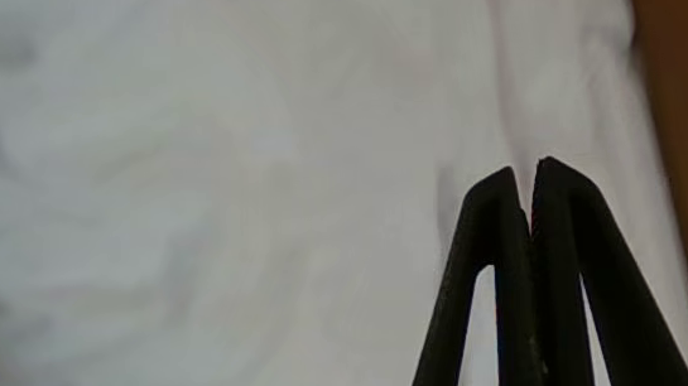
- Distance from the spot at (164, 1) to the spot at (13, 191)?
(a) 13.8 centimetres (b) 25.1 centimetres (c) 7.6 centimetres
- (a) 13.8 centimetres
- Report the depth value at the spot at (105, 329).
(a) 53.3 centimetres (b) 35.0 centimetres (c) 23.0 centimetres
- (b) 35.0 centimetres
- Based on this photo, what's the distance between the spot at (395, 148) and the spot at (195, 204)?
(a) 16.9 centimetres (b) 10.7 centimetres (c) 26.8 centimetres (d) 42.5 centimetres
- (d) 42.5 centimetres
